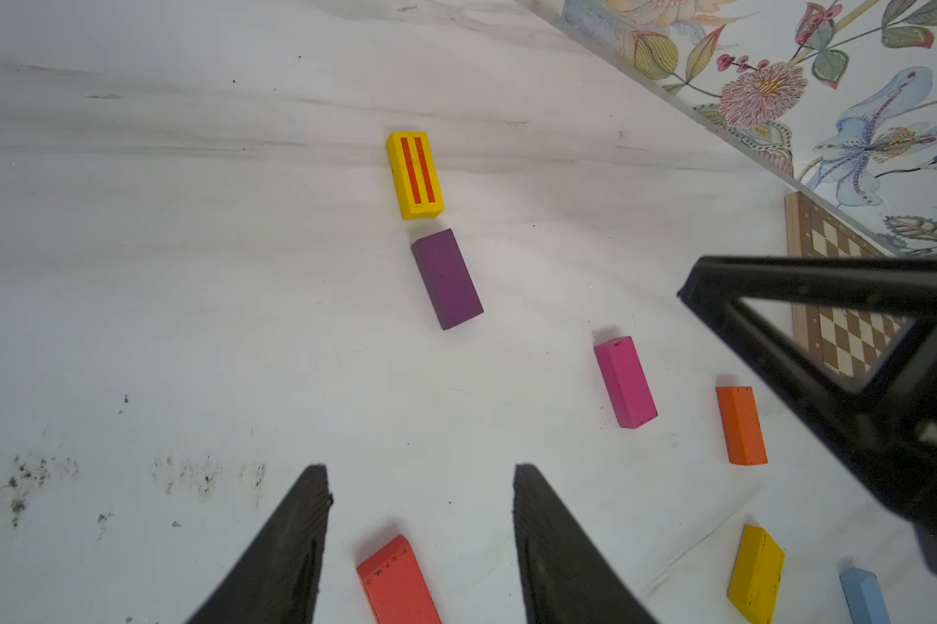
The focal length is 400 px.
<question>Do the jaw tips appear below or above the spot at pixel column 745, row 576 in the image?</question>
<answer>The jaw tips appear above the spot at pixel column 745, row 576 in the image.</answer>
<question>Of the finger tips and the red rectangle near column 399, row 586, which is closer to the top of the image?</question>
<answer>The finger tips are nearer the top of the image than the red rectangle near column 399, row 586.</answer>
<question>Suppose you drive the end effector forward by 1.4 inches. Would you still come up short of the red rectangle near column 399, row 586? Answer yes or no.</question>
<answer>Yes</answer>
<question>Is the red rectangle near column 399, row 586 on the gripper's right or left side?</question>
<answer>Looks like left.</answer>
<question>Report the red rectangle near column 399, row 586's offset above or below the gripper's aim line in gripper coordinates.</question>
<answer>Move 5.9 inches down.</answer>
